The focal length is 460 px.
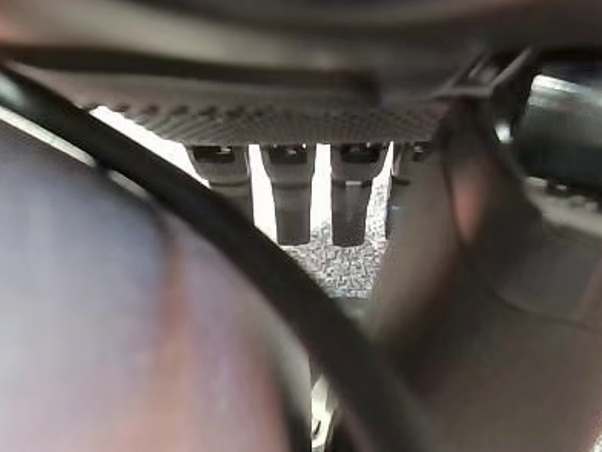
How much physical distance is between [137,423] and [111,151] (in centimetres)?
4.2

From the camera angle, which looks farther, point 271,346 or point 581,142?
point 271,346

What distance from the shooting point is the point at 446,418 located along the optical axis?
0.068m

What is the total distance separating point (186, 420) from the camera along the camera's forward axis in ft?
0.246

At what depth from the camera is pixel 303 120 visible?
77 millimetres

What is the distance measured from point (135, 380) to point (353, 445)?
3.7 centimetres

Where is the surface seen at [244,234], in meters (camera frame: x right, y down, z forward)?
(-0.008, 0.001, 0.071)

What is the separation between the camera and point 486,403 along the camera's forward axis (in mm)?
65

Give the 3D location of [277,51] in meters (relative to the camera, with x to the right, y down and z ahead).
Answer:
(-0.003, -0.023, 0.064)

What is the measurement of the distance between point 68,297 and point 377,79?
0.171 feet

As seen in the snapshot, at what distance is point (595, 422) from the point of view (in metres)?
0.065

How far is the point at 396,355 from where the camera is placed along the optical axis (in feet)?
0.233

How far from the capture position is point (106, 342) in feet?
0.219

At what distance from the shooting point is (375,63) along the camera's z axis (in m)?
0.064

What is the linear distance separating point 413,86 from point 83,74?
0.152 ft

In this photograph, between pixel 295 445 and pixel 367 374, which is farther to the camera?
pixel 295 445

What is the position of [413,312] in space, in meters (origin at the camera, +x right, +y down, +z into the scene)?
(0.017, 0.013, 0.069)

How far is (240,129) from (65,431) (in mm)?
52

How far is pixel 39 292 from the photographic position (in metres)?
0.062

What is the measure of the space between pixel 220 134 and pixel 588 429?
7.5 cm
